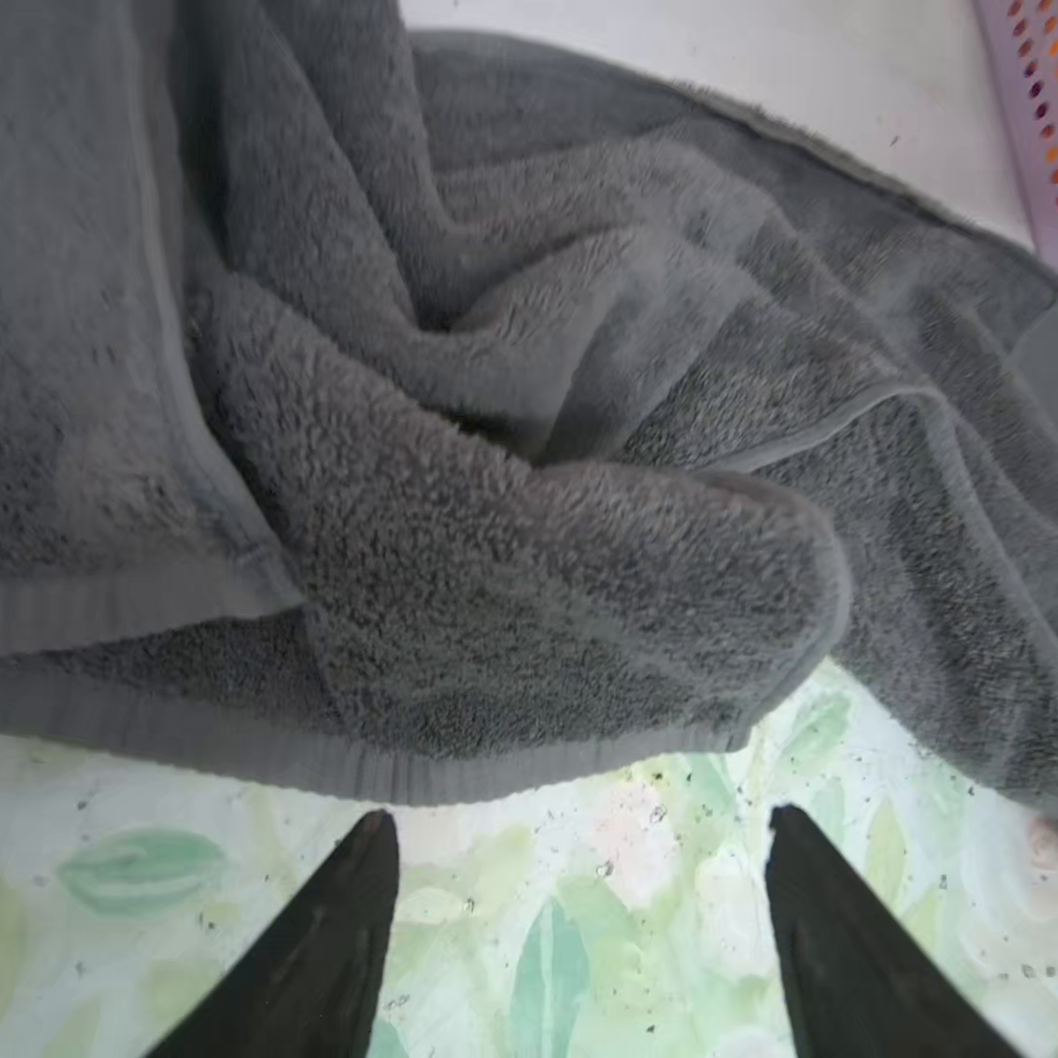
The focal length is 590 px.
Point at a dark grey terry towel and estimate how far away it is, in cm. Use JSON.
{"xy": [204, 424], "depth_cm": 12.8}
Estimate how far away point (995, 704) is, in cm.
24.9
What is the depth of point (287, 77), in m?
0.160
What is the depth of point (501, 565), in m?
0.119
